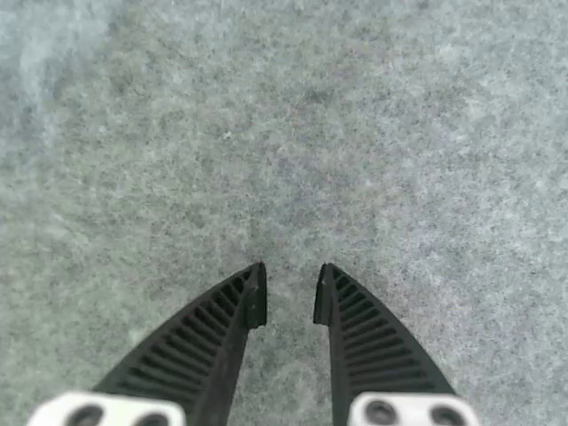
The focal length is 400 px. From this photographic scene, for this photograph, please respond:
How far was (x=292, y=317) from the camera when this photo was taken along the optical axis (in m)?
0.136

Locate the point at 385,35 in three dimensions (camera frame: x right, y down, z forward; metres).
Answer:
(0.034, -0.067, 0.150)

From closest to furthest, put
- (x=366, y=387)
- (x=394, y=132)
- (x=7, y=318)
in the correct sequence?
1. (x=366, y=387)
2. (x=7, y=318)
3. (x=394, y=132)

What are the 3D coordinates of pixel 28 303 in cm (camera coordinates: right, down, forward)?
(-8.2, 2.8, 12.4)

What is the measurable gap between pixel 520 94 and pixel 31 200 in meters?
0.179

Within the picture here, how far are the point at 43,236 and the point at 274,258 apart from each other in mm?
73

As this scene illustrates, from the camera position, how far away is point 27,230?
125mm

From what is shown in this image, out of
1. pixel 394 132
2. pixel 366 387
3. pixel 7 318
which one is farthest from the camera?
pixel 394 132

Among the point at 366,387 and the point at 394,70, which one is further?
the point at 394,70

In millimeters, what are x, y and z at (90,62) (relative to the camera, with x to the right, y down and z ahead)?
(-67, -50, 132)

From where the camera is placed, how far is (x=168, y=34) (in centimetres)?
13.7

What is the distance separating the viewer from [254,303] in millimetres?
114

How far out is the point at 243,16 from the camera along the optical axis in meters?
0.141

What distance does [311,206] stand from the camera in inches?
5.52

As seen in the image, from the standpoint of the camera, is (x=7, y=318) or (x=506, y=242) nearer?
(x=7, y=318)

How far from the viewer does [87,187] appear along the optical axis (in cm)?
12.9

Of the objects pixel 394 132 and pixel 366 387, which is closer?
pixel 366 387

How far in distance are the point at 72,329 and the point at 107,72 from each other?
0.274 feet

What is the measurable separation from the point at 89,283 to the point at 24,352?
0.028 m

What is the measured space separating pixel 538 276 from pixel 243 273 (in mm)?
111

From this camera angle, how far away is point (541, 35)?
0.527ft

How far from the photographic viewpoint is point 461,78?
0.153m

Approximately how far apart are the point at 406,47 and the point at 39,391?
170 millimetres
